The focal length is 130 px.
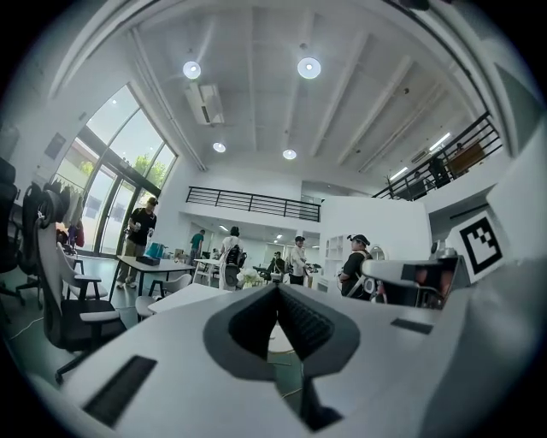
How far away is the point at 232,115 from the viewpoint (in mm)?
4031

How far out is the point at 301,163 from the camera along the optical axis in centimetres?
589.4

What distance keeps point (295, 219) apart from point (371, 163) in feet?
15.803

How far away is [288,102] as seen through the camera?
3458mm

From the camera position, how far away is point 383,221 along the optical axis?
2.205 metres

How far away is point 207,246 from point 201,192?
12.468ft

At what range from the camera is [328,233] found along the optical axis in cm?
426.0

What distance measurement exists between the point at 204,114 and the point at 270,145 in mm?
3248

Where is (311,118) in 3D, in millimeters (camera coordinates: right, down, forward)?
(1380, -3779, 3987)

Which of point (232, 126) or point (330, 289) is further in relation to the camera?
point (232, 126)

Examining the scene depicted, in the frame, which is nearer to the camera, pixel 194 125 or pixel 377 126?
pixel 377 126

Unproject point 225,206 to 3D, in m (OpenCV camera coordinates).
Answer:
(-2.073, -0.572, 5.255)

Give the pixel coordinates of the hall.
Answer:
(141, 232)

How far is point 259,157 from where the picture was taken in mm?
5872

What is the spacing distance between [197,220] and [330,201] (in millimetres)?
6365

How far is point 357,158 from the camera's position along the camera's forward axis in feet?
17.556

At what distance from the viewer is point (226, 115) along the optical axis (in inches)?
158.43

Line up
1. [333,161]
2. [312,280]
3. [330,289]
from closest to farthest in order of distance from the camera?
[330,289] < [312,280] < [333,161]
